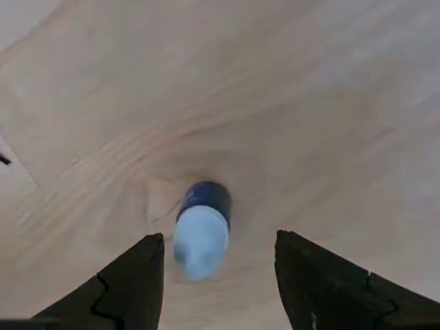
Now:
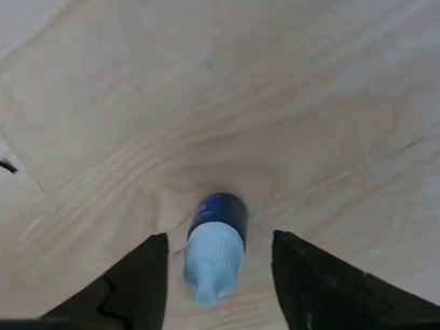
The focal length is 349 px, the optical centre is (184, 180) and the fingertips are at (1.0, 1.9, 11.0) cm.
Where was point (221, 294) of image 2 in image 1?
[208, 274]
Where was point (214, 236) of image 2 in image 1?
[201, 220]
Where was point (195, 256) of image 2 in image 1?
[183, 238]
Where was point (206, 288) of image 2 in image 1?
[194, 269]
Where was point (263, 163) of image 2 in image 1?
[246, 153]
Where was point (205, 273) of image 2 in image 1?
[193, 255]
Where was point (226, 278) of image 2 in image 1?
[213, 258]
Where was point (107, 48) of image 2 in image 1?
[98, 47]
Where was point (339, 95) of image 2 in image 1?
[318, 89]
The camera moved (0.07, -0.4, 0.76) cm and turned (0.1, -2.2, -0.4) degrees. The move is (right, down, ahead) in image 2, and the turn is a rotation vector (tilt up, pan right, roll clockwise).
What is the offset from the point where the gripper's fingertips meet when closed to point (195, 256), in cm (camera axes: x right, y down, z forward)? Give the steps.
Match in image 1: (183, 238)
Lens distortion: small
Without the rotation = (183, 238) rotated by (-0.1, 2.2, 0.4) degrees = (196, 239)
Disparity in y = 239 − 256 = -17 px
Pixels from centre = 239 − 180 = 59 px
Depth = (focal length × move down − pixels from centre × move ahead) ÷ disparity = (349 × (-0.4) − 59 × 0.76) ÷ (-17) = (-139.6 − 44.84) ÷ (-17) = -184.44 ÷ (-17) = 10.8 cm
Right of the camera = (x − centre x) × depth ÷ focal length = (195 − 184) × 10.8 ÷ 349 = 0.3 cm
Down from the camera = (y − centre y) × depth ÷ focal length = (256 − 180) × 10.8 ÷ 349 = 2.4 cm
From the fingertips = (right, down, depth) − fingertips = (0.3, 2.4, 10.8) − (1.0, 1.9, 11.0) = (-0.7, 0.5, -0.2) cm
If I closed now, would that point be between the fingertips? yes
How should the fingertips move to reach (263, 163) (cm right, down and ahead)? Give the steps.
Match in image 1: (246, 153)
Lens distortion: small
Without the rotation = (246, 153) rotated by (-0.1, 2.2, 0.4) degrees = (260, 154)
Disparity in y = 154 − 163 = -9 px, too small to triangulate
Depth ≈ 12.5 cm
Right of the camera = (x − centre x) × depth ÷ focal length = (263 − 184) × 12.5 ÷ 349 = 2.8 cm
Down from the camera = (y − centre y) × depth ÷ focal length = (163 − 180) × 12.5 ÷ 349 = -0.6 cm
From the fingertips = (right, down, depth) − fingertips = (2.8, -0.6, 12.5) − (1.0, 1.9, 11.0) = (1.8, -2.5, 1.5) cm
If I closed now, would that point be between the fingertips? no
